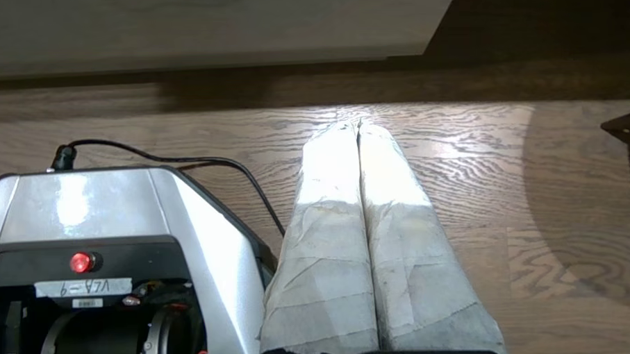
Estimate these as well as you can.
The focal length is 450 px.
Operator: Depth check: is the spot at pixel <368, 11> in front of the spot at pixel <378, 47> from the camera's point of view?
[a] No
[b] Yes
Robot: b
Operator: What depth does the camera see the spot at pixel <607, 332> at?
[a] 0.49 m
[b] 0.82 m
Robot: b
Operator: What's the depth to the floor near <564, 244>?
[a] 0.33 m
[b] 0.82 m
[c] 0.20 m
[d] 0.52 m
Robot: b
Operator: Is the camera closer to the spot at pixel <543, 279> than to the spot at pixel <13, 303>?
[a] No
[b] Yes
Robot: a
